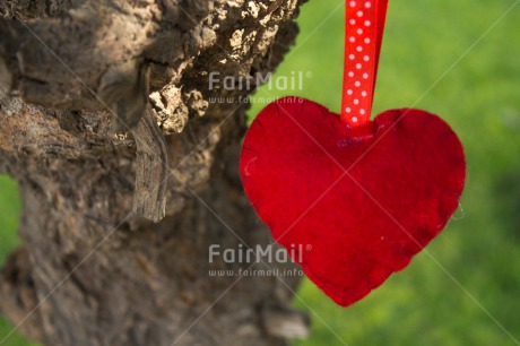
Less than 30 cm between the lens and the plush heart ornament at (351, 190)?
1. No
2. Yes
1
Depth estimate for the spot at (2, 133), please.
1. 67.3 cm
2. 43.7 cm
2
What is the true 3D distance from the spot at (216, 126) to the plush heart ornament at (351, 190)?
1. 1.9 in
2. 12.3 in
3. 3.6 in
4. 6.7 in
3
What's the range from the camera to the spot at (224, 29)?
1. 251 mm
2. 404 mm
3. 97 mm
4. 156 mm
2
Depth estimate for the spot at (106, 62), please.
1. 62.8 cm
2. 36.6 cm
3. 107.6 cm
2
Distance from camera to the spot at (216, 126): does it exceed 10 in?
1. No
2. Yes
2
